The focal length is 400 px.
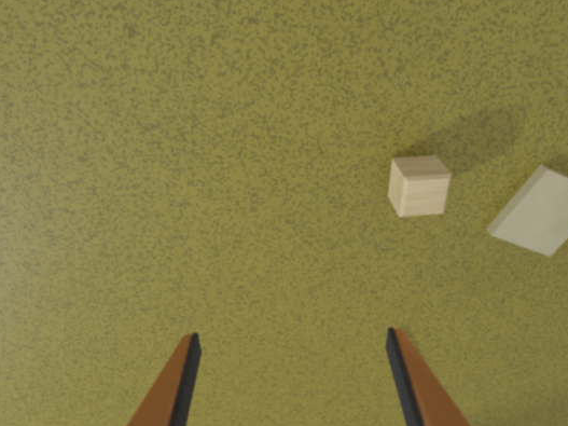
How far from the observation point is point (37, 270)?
0.739 ft

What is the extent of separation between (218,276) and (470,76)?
16.9 centimetres

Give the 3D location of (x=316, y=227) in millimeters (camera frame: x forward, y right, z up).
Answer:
(219, 18, -8)

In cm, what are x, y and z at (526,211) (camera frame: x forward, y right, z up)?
(21.4, 13.3, 0.1)

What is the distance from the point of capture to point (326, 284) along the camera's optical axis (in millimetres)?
244

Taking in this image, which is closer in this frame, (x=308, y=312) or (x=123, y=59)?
(x=123, y=59)

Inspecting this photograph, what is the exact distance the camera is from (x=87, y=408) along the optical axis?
0.303 meters

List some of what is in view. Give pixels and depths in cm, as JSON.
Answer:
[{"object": "cube", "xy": [418, 186], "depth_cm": 18.1}, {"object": "tile", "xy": [545, 210], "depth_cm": 21.4}]

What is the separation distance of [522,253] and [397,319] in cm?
8.8

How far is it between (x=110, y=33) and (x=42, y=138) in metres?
0.060

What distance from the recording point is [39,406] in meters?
0.297

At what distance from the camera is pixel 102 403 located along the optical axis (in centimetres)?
30.1

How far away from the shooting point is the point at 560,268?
0.248 m

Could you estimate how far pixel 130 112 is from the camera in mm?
177

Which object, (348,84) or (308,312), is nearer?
(348,84)

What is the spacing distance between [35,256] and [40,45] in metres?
0.115

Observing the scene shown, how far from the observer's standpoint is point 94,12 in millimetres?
154
